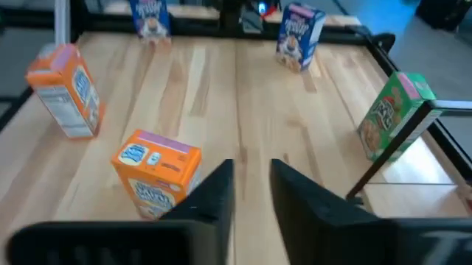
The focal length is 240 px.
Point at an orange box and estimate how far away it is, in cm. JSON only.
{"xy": [156, 162], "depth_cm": 21.1}
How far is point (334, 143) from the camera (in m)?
0.401
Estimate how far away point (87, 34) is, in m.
0.583
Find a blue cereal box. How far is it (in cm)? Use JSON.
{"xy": [304, 18], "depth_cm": 45.7}
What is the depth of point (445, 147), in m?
0.405
